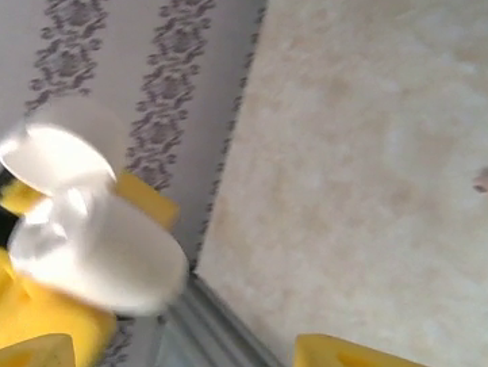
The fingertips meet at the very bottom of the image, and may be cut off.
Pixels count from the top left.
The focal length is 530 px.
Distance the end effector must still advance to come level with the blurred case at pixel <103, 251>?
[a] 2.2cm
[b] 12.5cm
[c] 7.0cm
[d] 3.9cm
[a]
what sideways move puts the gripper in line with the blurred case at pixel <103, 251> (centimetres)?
Left 1.7cm.
